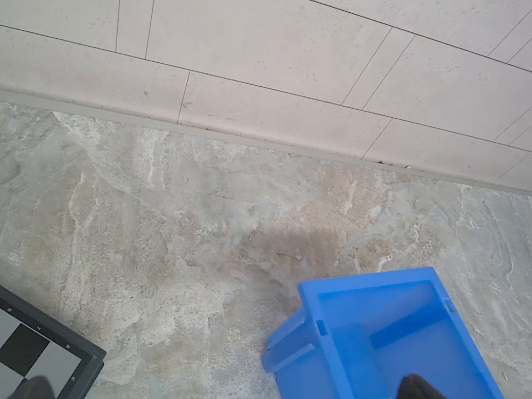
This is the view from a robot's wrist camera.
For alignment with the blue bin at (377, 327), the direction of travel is right.
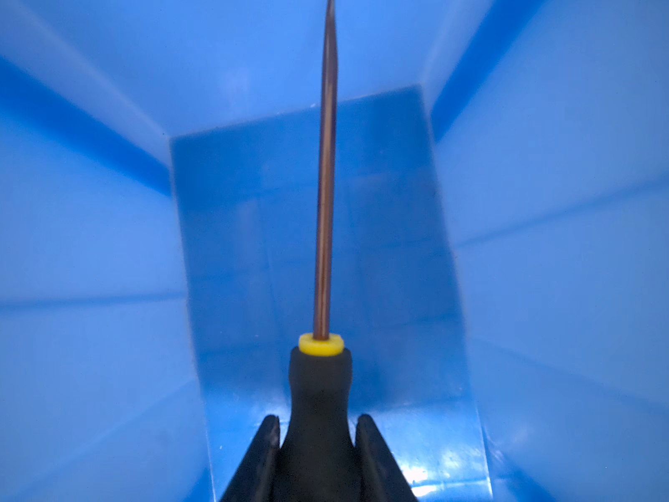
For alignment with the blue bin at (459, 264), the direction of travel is right.
